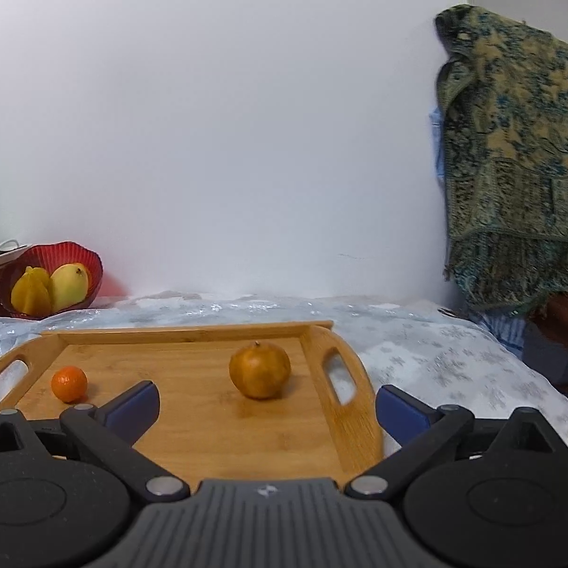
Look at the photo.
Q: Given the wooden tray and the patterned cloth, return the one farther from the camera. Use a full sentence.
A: Out of the wooden tray and the patterned cloth, the one further from the camera is the patterned cloth.
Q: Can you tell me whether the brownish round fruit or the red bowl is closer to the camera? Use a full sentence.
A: Looking at the brownish round fruit and the red bowl, what sits nearer the lens is the brownish round fruit.
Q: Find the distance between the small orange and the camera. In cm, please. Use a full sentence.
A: In this image, the depth of the small orange is roughly 28 cm.
